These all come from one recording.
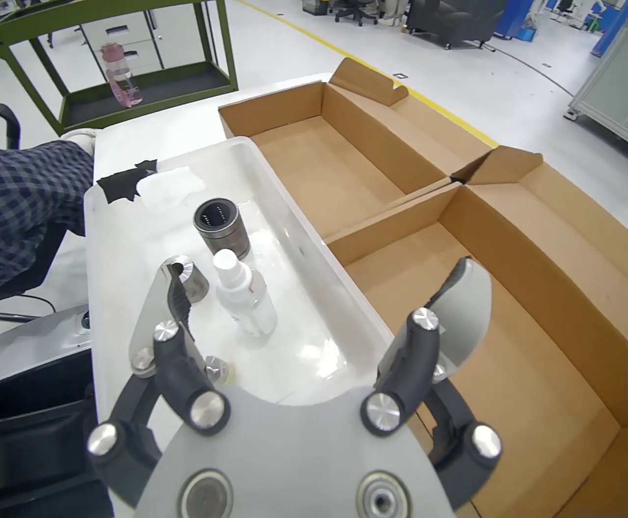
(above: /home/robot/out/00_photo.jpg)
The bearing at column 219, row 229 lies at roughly 10 inches from the camera.
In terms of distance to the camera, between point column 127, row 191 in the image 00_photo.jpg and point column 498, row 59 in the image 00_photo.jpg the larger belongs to point column 498, row 59 in the image 00_photo.jpg.
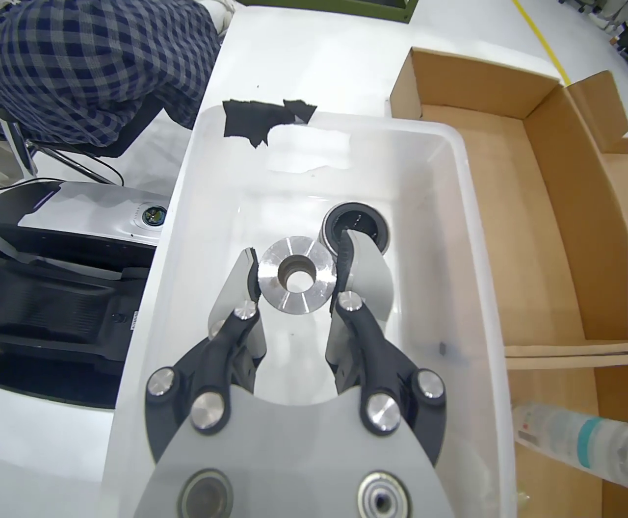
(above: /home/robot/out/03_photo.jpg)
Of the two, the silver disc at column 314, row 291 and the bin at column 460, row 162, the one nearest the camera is the silver disc.
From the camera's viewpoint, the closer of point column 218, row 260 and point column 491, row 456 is point column 491, row 456.
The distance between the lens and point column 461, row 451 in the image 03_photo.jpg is 5 inches.
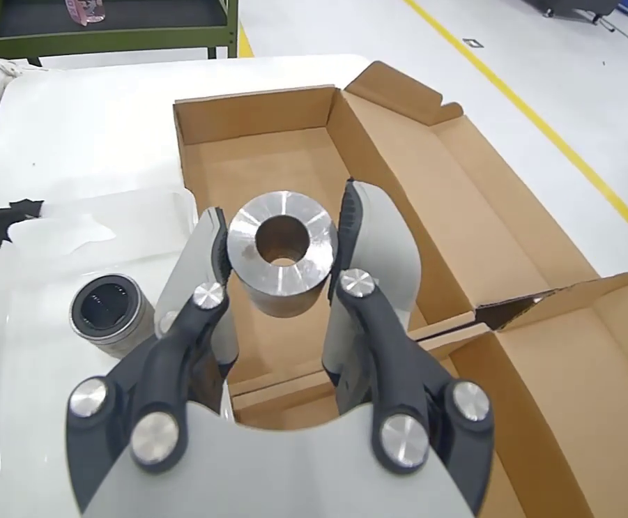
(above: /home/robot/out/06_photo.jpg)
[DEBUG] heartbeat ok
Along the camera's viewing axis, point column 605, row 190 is 55 inches out.
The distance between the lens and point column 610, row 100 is 71 inches.
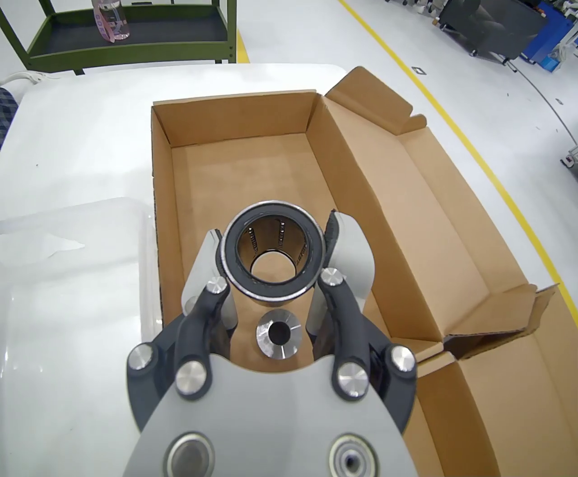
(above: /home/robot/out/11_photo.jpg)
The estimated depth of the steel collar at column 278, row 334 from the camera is 7 inches.
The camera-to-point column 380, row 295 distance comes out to 9 inches.
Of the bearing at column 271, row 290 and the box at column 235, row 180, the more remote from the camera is the box.
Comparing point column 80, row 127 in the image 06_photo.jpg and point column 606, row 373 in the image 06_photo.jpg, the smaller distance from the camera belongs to point column 606, row 373 in the image 06_photo.jpg.
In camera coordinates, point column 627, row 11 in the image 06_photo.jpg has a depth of 106 inches.
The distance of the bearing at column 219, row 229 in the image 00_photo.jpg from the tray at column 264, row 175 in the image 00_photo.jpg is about 3 inches.
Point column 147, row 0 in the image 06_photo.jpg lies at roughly 35 inches from the camera.
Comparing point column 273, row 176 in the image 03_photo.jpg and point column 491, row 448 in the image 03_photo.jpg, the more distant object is point column 273, row 176 in the image 03_photo.jpg.
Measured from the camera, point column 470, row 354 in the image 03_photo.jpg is 5 inches away.
